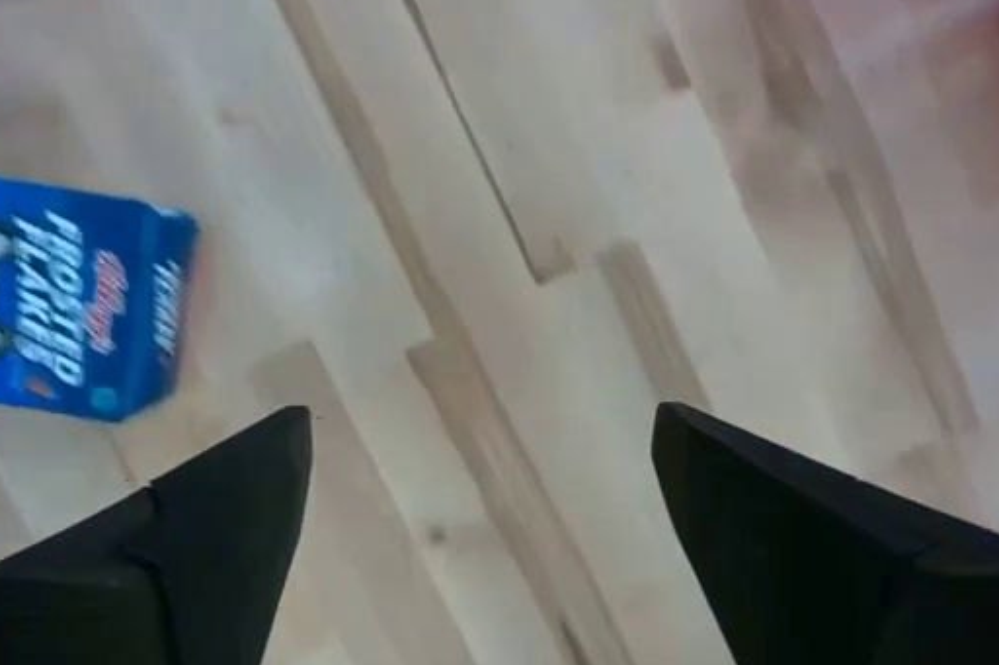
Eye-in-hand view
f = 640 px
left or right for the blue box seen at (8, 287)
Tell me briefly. Confirmed: left.
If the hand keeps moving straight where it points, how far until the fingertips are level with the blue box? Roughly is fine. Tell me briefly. Estimated 10 centimeters.
